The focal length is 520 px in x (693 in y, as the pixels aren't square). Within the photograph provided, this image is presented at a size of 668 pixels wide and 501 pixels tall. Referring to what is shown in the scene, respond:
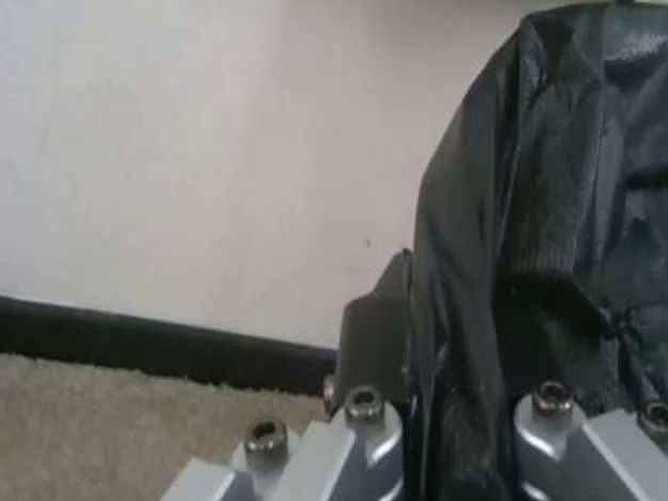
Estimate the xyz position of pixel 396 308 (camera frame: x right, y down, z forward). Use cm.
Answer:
(1.6, 1.1, 12.8)

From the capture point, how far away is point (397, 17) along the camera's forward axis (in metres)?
0.44

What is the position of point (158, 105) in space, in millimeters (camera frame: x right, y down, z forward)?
(-149, -94, 467)

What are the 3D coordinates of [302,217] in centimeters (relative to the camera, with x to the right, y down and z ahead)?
(-2.9, -2.4, 52.3)

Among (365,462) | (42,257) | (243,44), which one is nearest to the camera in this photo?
(365,462)

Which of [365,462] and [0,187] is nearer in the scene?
[365,462]

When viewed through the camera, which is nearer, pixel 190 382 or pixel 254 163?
pixel 254 163

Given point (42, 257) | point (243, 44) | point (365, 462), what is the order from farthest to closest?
point (42, 257) → point (243, 44) → point (365, 462)

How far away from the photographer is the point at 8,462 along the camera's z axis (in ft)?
1.64

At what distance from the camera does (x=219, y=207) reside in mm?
515

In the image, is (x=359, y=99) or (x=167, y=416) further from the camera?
(x=167, y=416)

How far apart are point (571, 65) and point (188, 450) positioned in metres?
0.50

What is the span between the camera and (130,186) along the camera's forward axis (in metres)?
0.50

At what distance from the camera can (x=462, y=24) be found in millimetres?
439

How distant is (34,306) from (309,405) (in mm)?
290

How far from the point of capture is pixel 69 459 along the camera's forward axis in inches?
20.20

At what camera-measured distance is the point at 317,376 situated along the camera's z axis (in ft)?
1.99

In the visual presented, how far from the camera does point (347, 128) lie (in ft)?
1.58

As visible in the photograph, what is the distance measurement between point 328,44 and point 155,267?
245 millimetres

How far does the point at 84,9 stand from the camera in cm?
43.0

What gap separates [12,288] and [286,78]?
12.53 inches

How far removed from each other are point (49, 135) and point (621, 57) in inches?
18.72

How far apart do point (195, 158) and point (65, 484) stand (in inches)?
9.82
